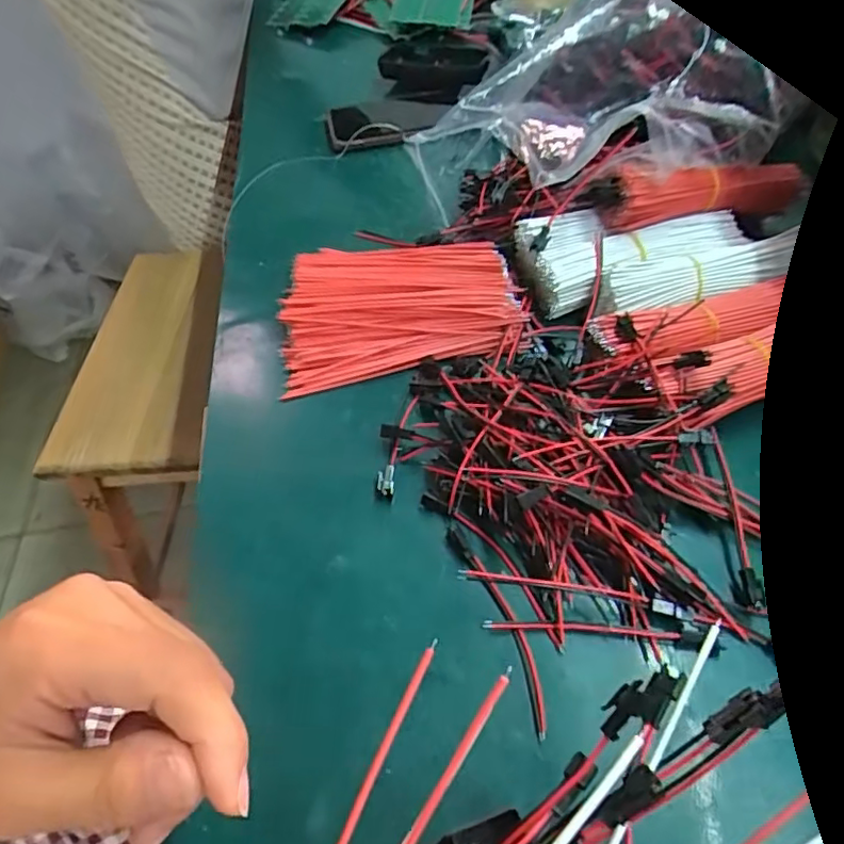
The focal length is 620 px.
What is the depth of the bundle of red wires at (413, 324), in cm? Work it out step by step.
Endpoints: (283, 343), (516, 288)
Real size ≈ 15.9 cm
Size in the image = √((516 - 283)² + (343 - 288)²) = 239 px
Distance = focal length × real size / size in the image = 620 × 15.9 / 239 = 41.2 cm
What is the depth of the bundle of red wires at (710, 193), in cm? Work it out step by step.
Endpoints: (592, 201), (804, 175)
Real size ≈ 13.8 cm
Size in the image = √((804 - 592)² + (201 - 175)²) = 214 px
Distance = focal length × real size / size in the image = 620 × 13.8 / 214 = 40.0 cm
